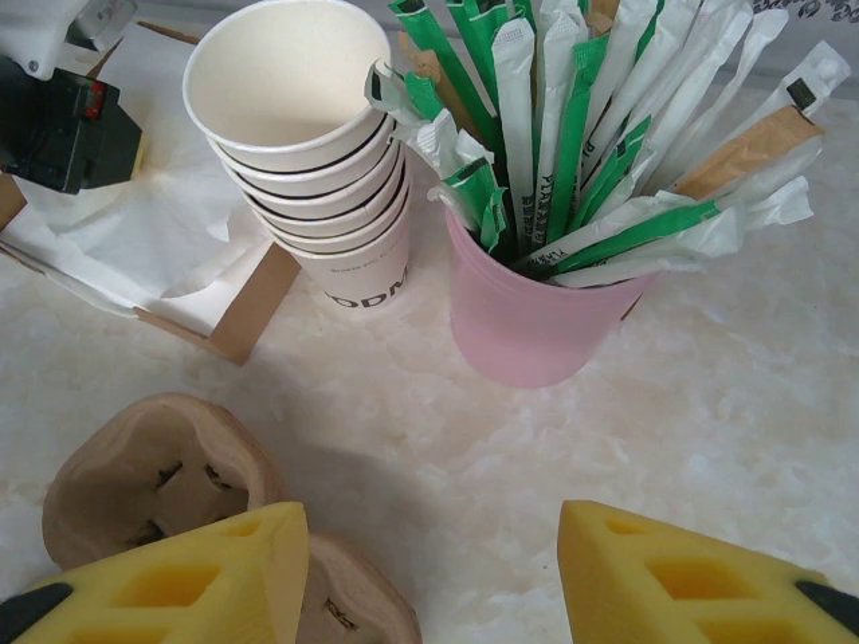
Query: As seen in the frame, should the cardboard tray located at x=248, y=302 be carried up or down to reach the brown cup carrier located at x=141, y=483?
Result: down
Query: In the frame, is the cardboard tray located at x=248, y=302 left or right of the gripper jaws?
Result: left
Query: Would moving right or moving left take the gripper away from the brown cup carrier located at x=141, y=483?
Result: right
Query: Would advancing the gripper 7cm along its pointing direction carry the fingertips beyond the point level with the brown cup carrier located at x=141, y=483?
Result: no
